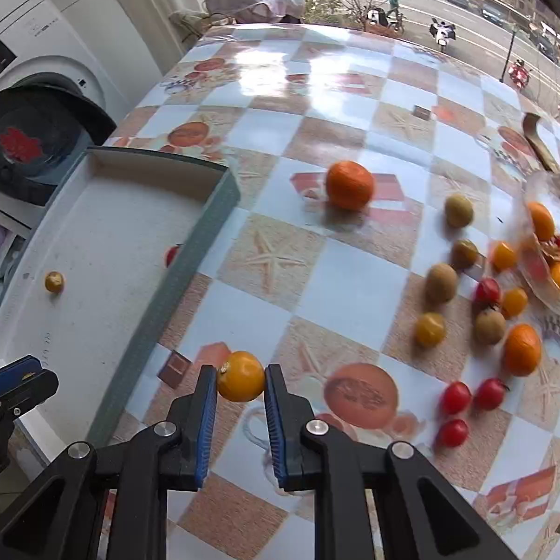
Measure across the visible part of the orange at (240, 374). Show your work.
Actual size ≈ 2.2 cm
Endpoints: (240, 351), (240, 401)
Apparent size = 401 − 351 = 50 px
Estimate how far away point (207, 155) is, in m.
0.257
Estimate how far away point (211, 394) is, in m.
0.097
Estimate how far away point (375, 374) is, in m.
0.170
